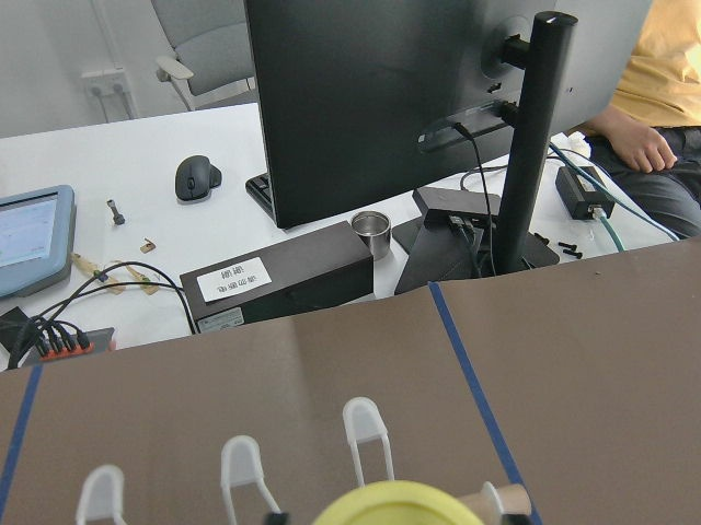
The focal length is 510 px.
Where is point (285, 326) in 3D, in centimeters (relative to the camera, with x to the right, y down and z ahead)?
(-6.7, 6.6, 51.1)

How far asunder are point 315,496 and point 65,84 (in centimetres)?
229.3

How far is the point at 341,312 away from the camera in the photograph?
1.712 ft

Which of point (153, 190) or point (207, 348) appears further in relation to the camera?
point (153, 190)

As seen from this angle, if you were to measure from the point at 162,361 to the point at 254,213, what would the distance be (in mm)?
369

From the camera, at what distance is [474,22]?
0.494m

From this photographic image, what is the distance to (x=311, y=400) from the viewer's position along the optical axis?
450 millimetres

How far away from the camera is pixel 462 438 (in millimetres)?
420

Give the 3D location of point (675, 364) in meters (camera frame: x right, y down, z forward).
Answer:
(0.297, 0.096, 0.464)

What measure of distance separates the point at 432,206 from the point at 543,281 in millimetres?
207

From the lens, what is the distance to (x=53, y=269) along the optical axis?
69.1 centimetres

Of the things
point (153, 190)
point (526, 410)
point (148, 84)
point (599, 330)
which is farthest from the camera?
point (148, 84)

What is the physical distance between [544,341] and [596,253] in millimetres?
294

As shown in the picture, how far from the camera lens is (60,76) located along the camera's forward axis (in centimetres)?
210.1

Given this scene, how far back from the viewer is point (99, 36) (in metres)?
2.040

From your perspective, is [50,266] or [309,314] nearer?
[309,314]

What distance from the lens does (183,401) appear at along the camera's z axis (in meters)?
0.454

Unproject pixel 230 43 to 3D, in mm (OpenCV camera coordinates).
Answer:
(-418, -752, 1745)

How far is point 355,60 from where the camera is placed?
1.517 ft

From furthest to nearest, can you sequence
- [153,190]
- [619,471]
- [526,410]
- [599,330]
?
1. [153,190]
2. [599,330]
3. [526,410]
4. [619,471]

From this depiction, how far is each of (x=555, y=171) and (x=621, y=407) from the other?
0.513m

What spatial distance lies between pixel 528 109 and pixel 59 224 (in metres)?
0.667

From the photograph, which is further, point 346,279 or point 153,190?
point 153,190
